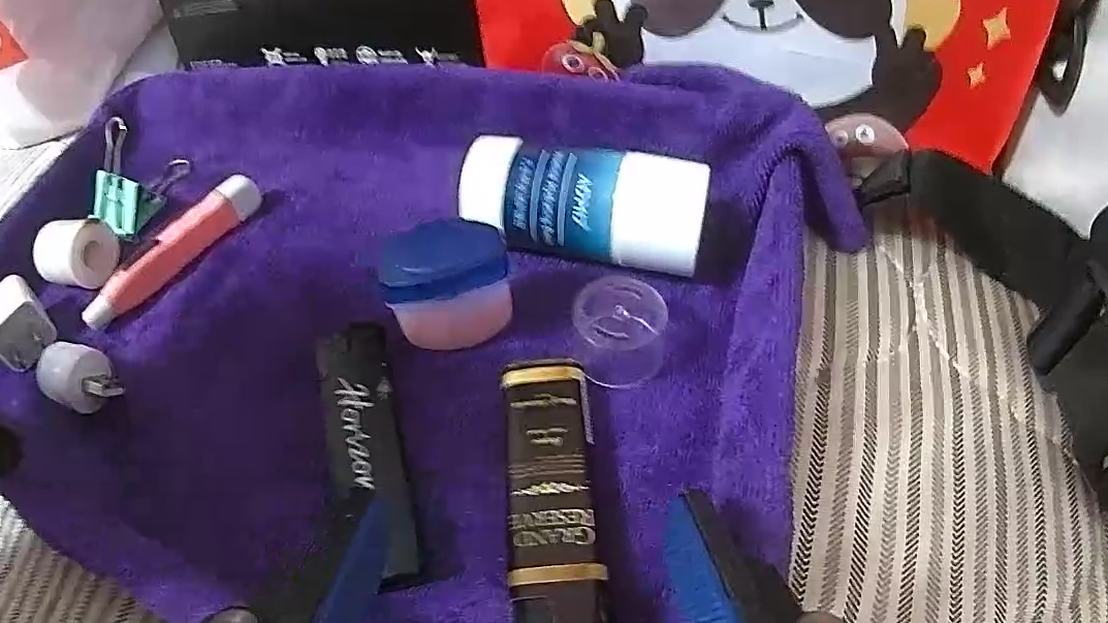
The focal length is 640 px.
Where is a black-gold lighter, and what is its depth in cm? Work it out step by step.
Location: (556, 501)
Opposite edges: (507, 509), (594, 506)
Size in the image = √((594 − 507)² + (509 − 506)²) = 87 px
Physical size ≈ 2.1 cm
Depth = focal length × physical size ÷ size in the image = 640 × 2.1 ÷ 87 = 15.4 cm
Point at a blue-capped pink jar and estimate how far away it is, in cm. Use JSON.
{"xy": [447, 294], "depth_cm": 16.9}
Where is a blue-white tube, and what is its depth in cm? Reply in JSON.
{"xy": [587, 201], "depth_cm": 18.3}
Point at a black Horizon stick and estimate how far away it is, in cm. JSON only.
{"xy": [366, 445], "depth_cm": 16.1}
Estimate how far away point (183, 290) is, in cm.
21.9
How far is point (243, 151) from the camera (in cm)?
26.7
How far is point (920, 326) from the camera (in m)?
0.19
